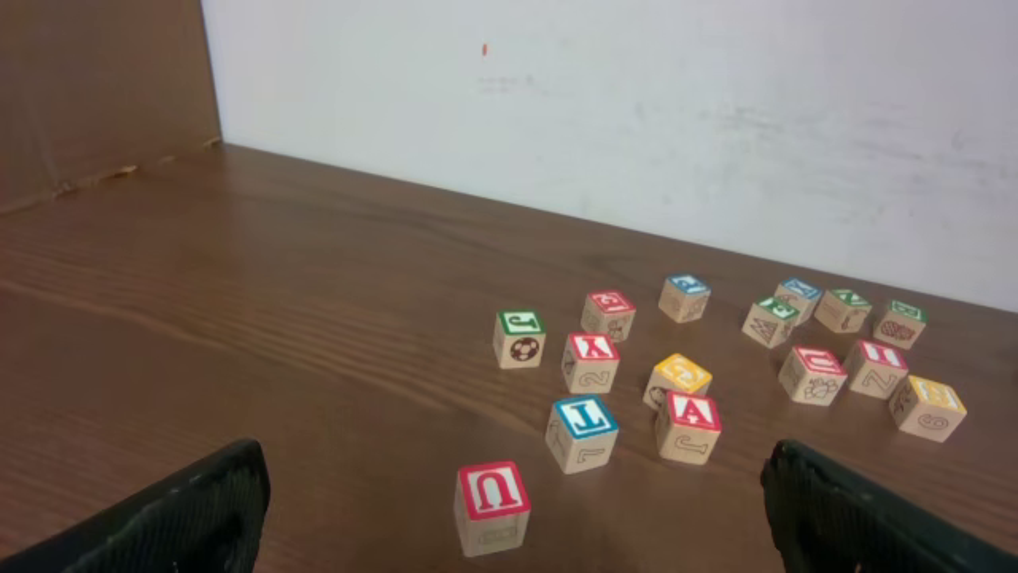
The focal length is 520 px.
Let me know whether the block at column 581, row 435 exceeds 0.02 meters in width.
Yes.
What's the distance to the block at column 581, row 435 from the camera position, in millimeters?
289 millimeters.
